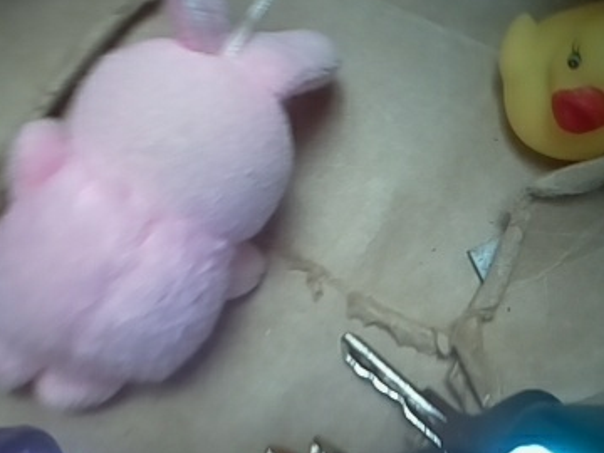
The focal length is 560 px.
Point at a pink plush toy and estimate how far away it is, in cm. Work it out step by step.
Location: (118, 252)
Edge pixels: (70, 105), (287, 182)
Apparent size = √((287 - 70)² + (182 - 105)²) = 230 px
Real size ≈ 3.8 cm
Distance from the camera = focal length × real size / apparent size = 560 × 3.8 / 230 = 9.3 cm
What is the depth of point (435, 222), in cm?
12.0
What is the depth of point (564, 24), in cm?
10.2
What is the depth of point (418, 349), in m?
0.118
